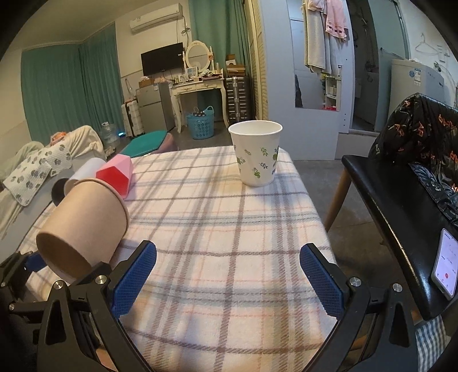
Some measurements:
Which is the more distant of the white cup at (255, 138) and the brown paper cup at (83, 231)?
white cup
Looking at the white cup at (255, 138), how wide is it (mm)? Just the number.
58
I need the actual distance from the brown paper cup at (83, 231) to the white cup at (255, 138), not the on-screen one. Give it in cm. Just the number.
20.4
